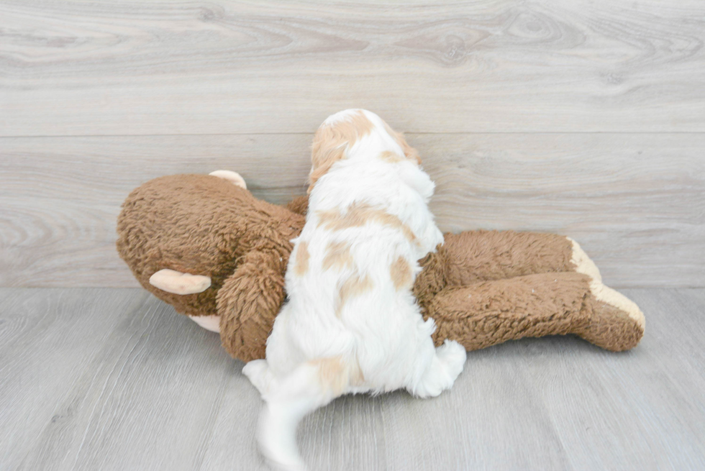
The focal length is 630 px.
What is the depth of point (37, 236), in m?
0.78
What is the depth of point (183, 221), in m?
0.62
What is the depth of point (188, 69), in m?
0.68
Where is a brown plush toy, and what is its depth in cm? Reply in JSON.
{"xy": [452, 285], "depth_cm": 69.6}
